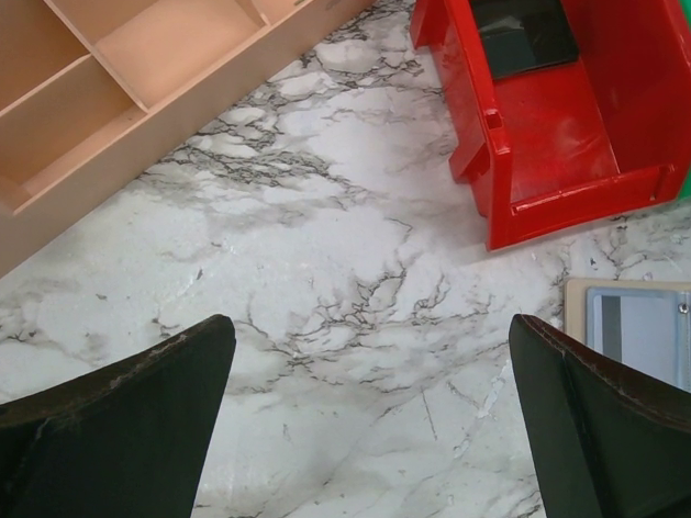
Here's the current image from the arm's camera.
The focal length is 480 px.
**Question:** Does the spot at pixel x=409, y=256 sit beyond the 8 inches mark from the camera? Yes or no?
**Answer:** yes

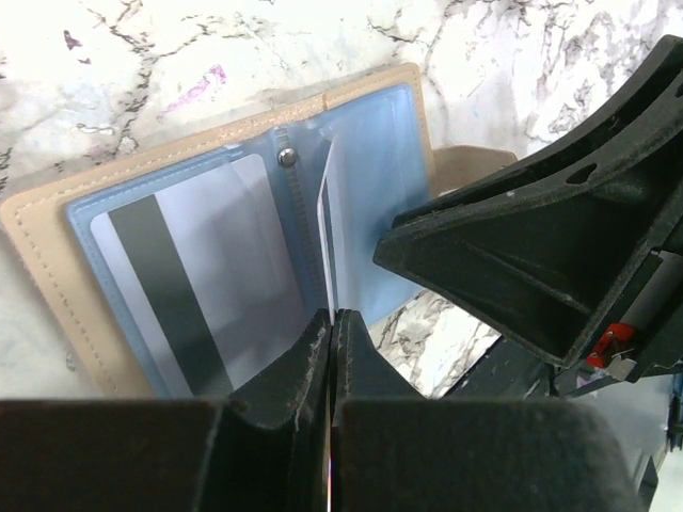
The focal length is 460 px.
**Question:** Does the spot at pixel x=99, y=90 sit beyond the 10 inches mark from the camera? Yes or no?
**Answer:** no

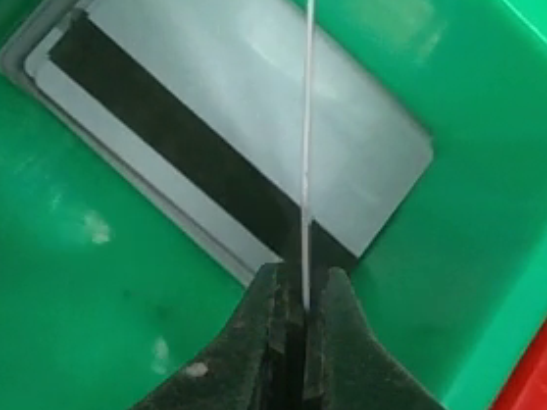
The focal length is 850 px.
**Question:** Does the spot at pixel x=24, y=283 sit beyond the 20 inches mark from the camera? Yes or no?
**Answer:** no

